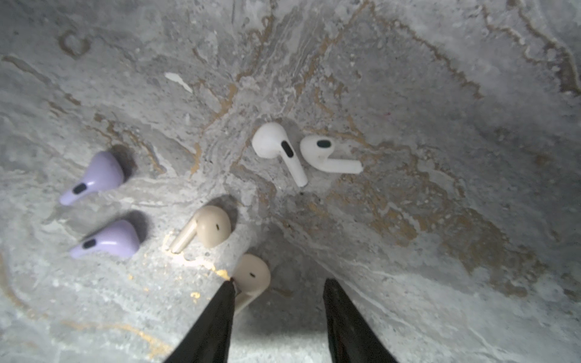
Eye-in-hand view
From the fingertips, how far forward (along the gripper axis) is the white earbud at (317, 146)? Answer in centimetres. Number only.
2.0
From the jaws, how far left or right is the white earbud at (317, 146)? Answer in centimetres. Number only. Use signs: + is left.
-1.7
